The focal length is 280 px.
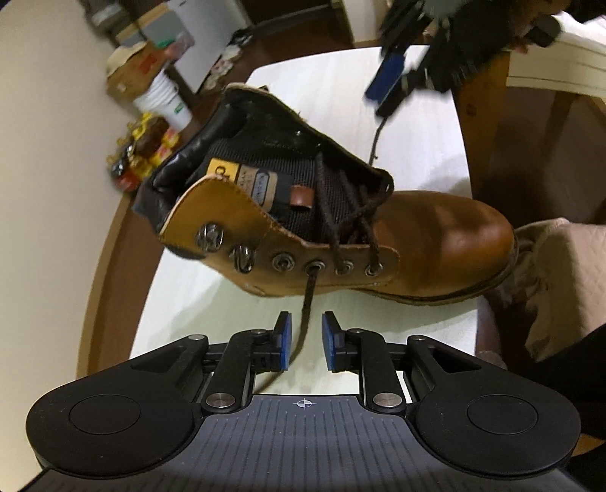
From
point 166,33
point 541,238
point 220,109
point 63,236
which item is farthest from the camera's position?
point 166,33

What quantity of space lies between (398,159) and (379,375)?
29.8cm

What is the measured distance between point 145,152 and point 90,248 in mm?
670

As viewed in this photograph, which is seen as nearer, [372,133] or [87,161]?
[372,133]

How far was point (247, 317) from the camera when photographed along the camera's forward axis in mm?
290

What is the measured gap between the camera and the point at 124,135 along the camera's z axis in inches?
60.39

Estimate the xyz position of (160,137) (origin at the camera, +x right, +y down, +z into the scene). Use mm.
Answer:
(-888, -698, 1510)

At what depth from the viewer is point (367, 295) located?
25.8 cm

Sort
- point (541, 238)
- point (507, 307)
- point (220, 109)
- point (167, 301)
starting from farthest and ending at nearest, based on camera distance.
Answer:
point (507, 307), point (541, 238), point (167, 301), point (220, 109)

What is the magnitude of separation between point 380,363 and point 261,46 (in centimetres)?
281.6

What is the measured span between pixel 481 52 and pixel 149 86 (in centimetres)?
194.0

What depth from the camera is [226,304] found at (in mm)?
305

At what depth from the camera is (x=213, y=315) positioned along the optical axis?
305mm

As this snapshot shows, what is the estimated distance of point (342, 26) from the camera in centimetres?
184.2

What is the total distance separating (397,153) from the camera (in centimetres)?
31.9

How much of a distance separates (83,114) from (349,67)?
1.713m

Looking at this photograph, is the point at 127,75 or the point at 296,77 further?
the point at 127,75

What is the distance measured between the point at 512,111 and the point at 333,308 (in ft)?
4.922

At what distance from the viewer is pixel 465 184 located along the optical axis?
0.888 feet

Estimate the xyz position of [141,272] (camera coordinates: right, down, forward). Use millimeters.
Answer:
(-848, 118, 1321)

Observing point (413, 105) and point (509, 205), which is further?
point (509, 205)

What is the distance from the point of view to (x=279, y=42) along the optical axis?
6.618 feet

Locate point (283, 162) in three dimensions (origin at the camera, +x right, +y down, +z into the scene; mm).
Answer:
(-13, -57, 180)
